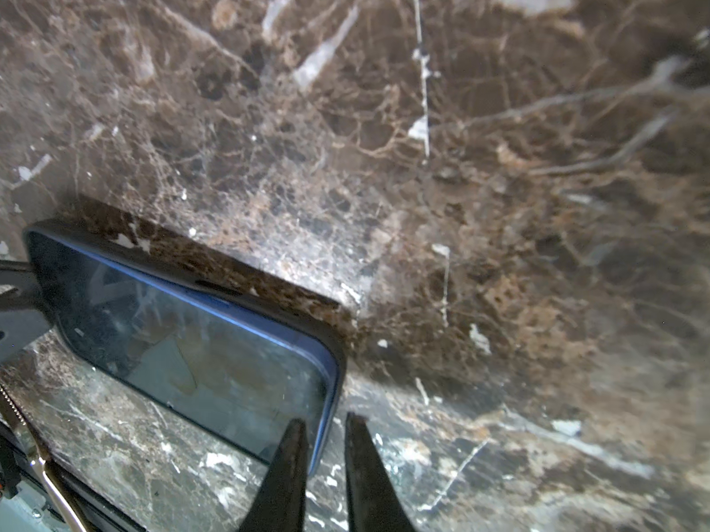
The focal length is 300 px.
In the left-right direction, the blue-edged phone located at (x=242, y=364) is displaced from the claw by 3.0 centimeters left.
